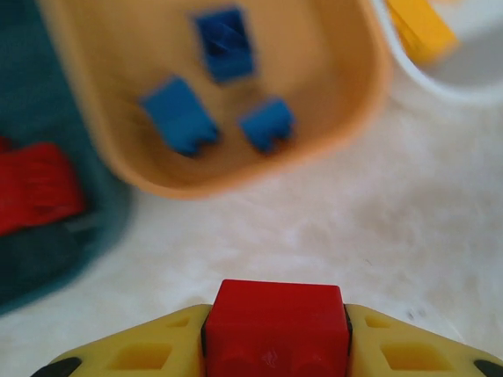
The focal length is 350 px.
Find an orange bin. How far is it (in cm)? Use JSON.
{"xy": [124, 36], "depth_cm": 24.5}
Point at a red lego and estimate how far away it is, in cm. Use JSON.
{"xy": [276, 338], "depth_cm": 7.3}
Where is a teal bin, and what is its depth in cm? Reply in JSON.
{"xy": [40, 257], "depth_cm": 24.4}
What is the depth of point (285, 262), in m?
0.25
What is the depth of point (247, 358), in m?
0.07
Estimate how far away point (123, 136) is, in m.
0.20
